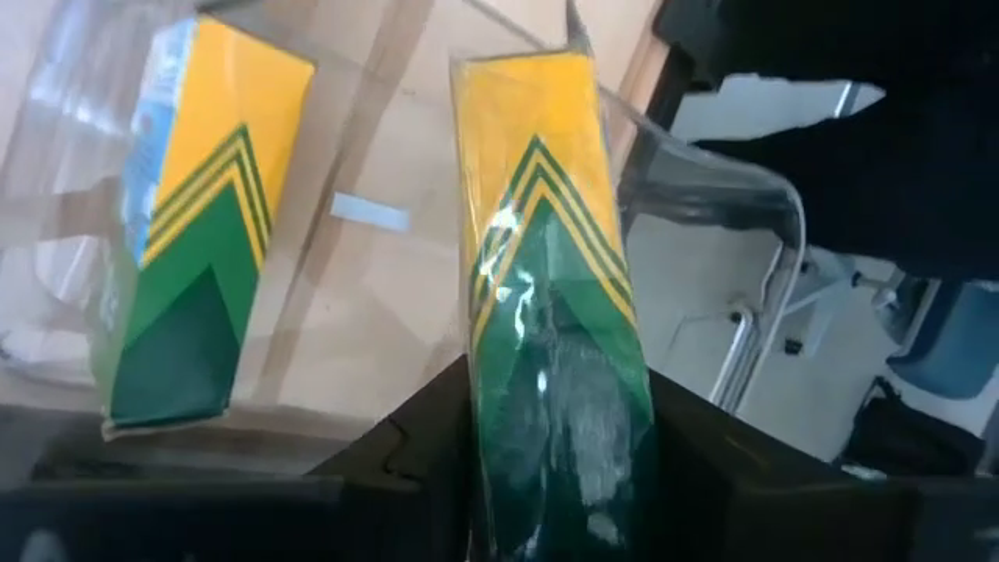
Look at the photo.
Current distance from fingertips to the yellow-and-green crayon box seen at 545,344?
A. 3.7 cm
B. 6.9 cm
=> A
